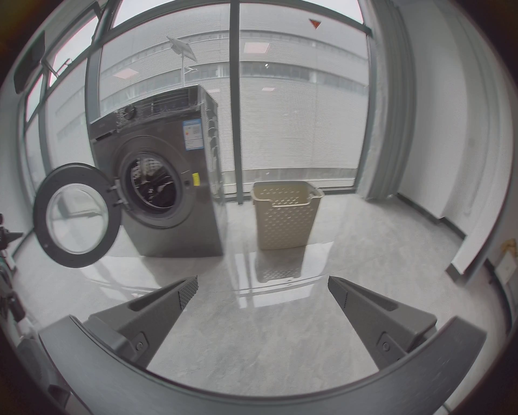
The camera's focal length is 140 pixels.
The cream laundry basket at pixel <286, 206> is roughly 12.5 inches across.
